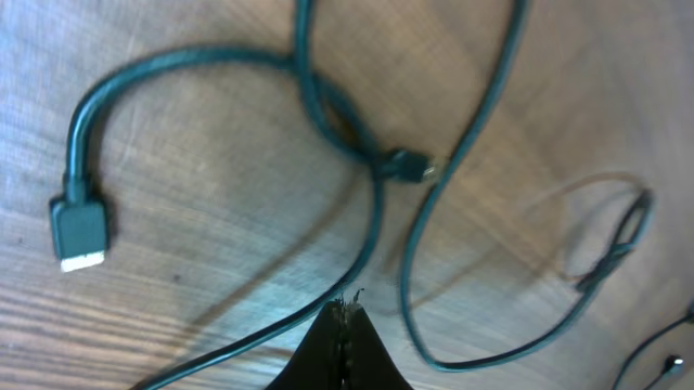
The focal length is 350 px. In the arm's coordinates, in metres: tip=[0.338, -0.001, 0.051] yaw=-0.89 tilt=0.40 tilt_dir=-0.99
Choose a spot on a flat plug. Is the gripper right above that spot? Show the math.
Flat plug: pixel (79, 230)
Going straight down, the gripper lands at: (283, 205)
Gap right in the picture ≈ -0.070 m
Gap up in the picture ≈ 0.009 m, ignoring height (the point only appears below the landing spot because of the viewpoint)
Picture right, in the arm's axes = (cos(yaw), sin(yaw)) = (cos(-0.89), sin(-0.89)) = (0.629, -0.777)
Picture up, in the arm's axes = (-sin(yaw), cos(yaw)) = (0.777, 0.629)
Move = gap right × picture right + gap up × picture up = -0.070 × (0.629, -0.777) + 0.009 × (0.777, 0.629) = (-0.037, 0.060) m
Target = tip + move = (0.338, -0.001) + (-0.037, 0.060) = (0.301, 0.059) m
Length of the move = √((-0.037)² + 0.060²) = 0.070 m
Lined up (within 0.02 m)? 0.070 ≥ 0.02, so no
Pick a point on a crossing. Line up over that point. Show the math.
Crossing: pixel (374, 159)
Going straight down, the gripper lands at: (283, 205)
Gap right in the picture ≈ 0.040 m
Gap up in the picture ≈ 0.016 m
Picture right, in the arm's axes = (cos(yaw), sin(yaw)) = (cos(-0.89), sin(-0.89)) = (0.629, -0.777)
Picture up, in the arm's axes = (-sin(yaw), cos(yaw)) = (0.777, 0.629)
Move = gap right × picture right + gap up × picture up = 0.040 × (0.629, -0.777) + 0.016 × (0.777, 0.629) = (0.038, -0.021) m
Target = tip + move = (0.338, -0.001) + (0.038, -0.021) = (0.376, -0.022) m
Length of the move = √(0.038² + (-0.021)²) = 0.043 m
Already lined up (within 0.02 m)? 0.043 ≥ 0.02, so no
